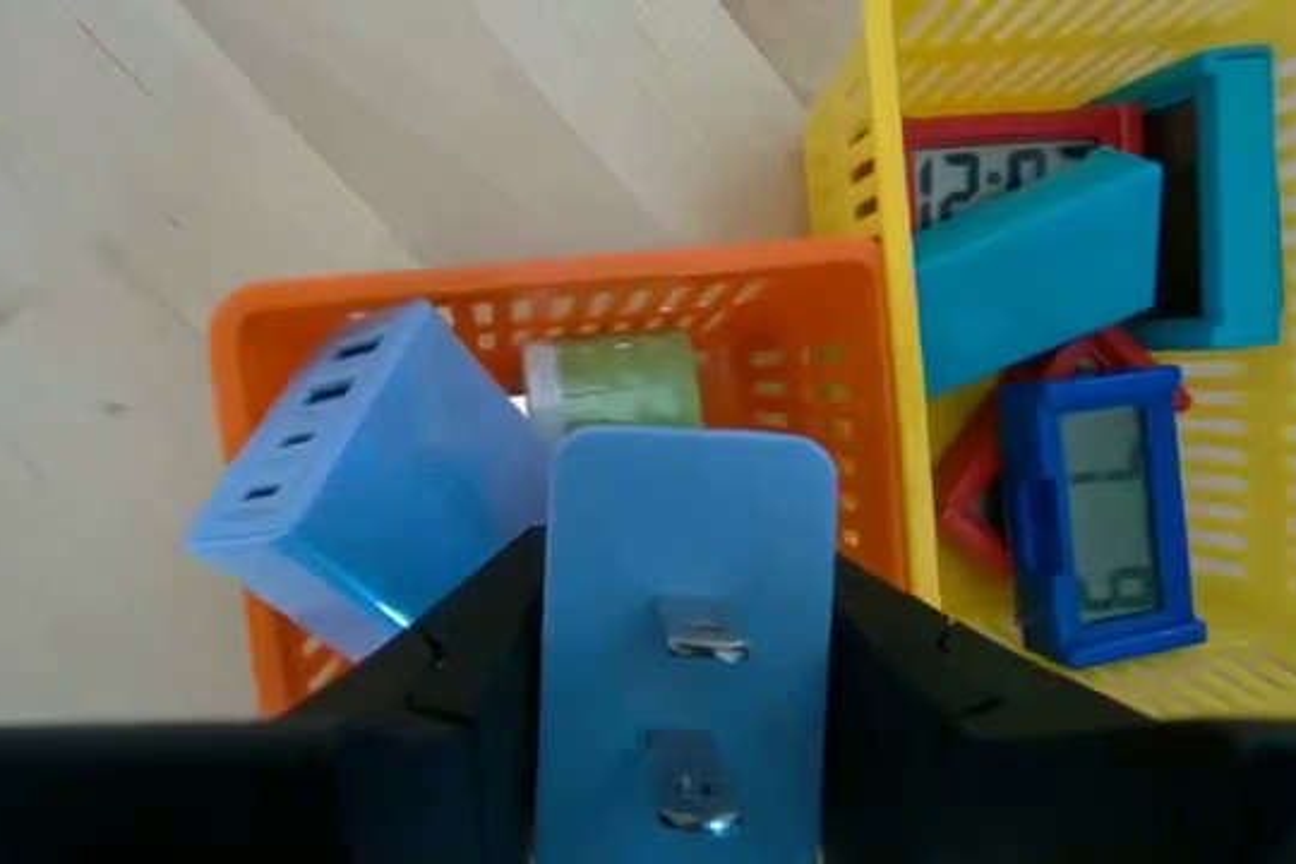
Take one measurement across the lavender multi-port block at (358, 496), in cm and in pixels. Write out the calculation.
Real span ≈ 4.7 cm
Endpoints: (248, 587), (495, 384)
Span in the image = √((495 − 248)² + (587 − 384)²) = 320 px
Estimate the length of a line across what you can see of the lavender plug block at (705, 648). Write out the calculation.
Real span ≈ 2.8 cm
Endpoints: (541, 642), (828, 653)
Span in the image = √((828 − 541)² + (653 − 642)²) = 287 px
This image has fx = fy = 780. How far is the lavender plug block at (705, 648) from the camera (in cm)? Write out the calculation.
Depth = focal length × real span / span in the image = 780 × 2.8 / 287 = 7.6 cm
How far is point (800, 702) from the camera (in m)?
0.077
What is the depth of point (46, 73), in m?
0.166
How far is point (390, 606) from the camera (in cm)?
10.7
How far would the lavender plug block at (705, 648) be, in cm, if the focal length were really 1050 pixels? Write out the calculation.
Depth = focal length × real span / span in the image = 1050 × 2.8 / 287 = 10.2 cm
